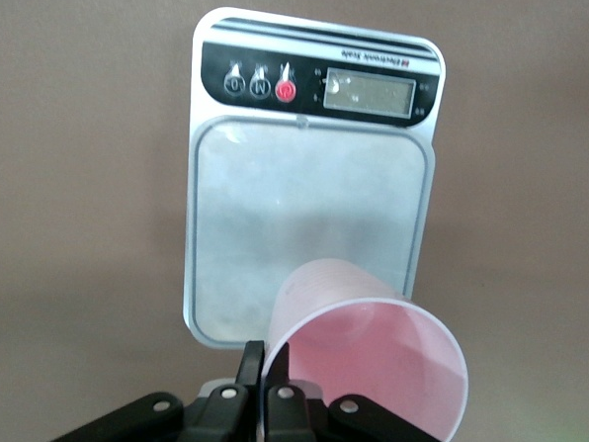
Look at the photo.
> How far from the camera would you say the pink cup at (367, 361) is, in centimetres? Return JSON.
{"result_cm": 20.7}
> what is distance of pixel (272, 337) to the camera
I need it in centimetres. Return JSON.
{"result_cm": 15.8}
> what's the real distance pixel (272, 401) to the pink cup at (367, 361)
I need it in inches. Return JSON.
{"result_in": 4.2}
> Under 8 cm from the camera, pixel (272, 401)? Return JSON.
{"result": false}
